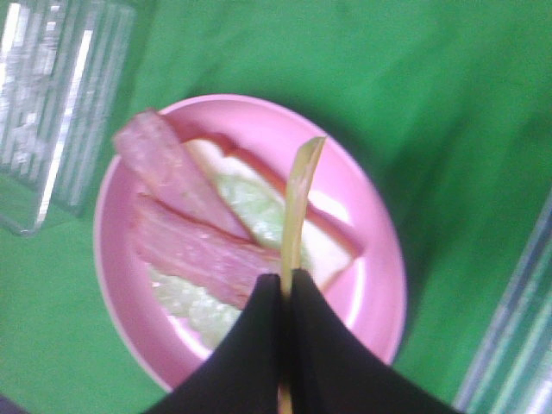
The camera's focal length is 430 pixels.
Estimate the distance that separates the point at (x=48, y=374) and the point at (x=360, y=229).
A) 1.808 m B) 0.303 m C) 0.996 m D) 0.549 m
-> B
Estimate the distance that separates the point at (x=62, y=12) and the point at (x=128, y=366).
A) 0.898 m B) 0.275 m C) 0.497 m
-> B
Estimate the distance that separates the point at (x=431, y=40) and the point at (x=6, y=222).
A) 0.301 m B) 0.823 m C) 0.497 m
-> A
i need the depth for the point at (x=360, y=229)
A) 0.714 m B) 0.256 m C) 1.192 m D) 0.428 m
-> B
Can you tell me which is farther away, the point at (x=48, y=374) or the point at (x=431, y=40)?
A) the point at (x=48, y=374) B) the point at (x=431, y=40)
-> A
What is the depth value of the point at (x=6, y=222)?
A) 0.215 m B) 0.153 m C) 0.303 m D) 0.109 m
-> C
